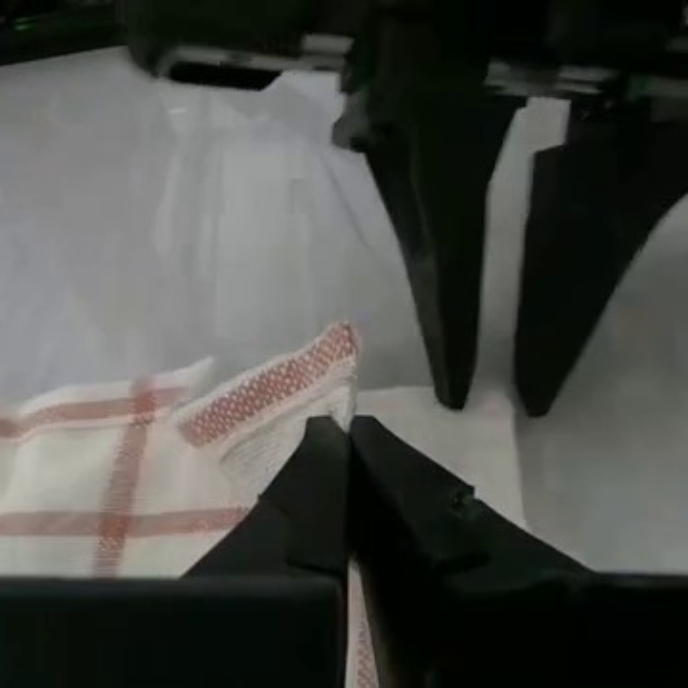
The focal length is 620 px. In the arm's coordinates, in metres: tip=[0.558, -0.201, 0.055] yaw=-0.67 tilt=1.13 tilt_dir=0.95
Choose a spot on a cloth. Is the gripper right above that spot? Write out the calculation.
Cloth: at (96, 480)
Spot straight below the gripper: (353, 575)
Gap right in the image: about -0.063 m
Gap up in the image: about 0.025 m
Image right, in the arm's axes = (cos(yaw), sin(yaw)) = (cos(-0.67), sin(-0.67)) = (0.784, -0.621)
Image up, in the arm's axes = (-sin(yaw), cos(yaw)) = (0.621, 0.784)
Move = gap right * image right + gap up * image up = -0.063 * (0.784, -0.621) + 0.025 * (0.621, 0.784) = (-0.034, 0.059) m
New position = tip + move = (0.558, -0.201) + (-0.034, 0.059) = (0.524, -0.142) m
Length of the move = sqrt((-0.034)^2 + 0.059^2) = 0.068 m
Lined up (within 0.02 m)? 0.068 >= 0.02, so no
